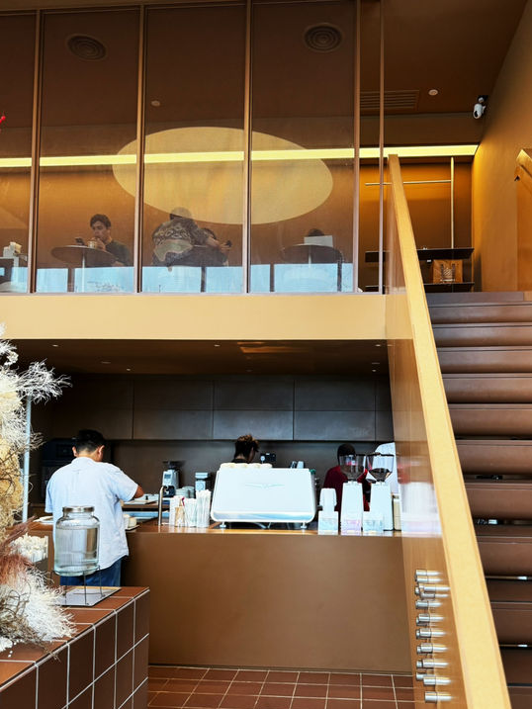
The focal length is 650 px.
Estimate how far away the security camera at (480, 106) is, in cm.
666.0
